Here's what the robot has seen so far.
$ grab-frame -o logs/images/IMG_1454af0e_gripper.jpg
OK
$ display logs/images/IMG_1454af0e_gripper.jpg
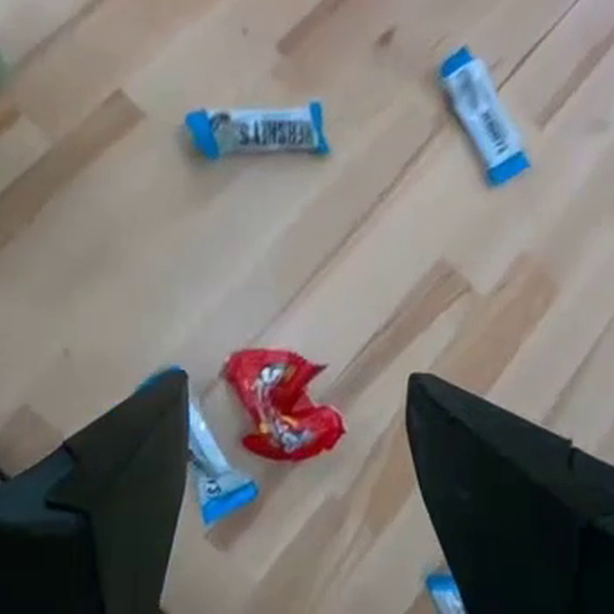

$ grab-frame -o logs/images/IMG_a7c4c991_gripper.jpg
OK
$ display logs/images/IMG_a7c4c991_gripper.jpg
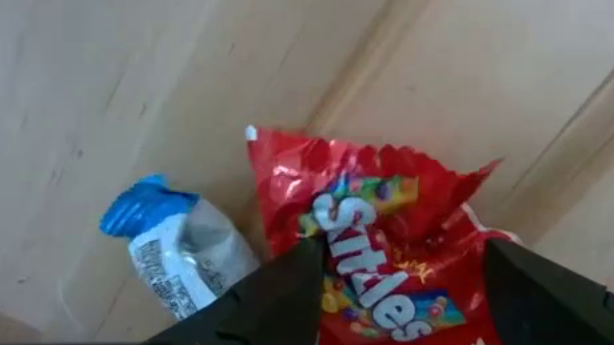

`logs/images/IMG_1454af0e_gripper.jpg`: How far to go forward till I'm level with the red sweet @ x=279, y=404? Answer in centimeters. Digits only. 19.9
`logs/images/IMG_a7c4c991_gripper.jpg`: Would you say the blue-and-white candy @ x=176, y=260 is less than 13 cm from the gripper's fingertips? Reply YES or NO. YES.
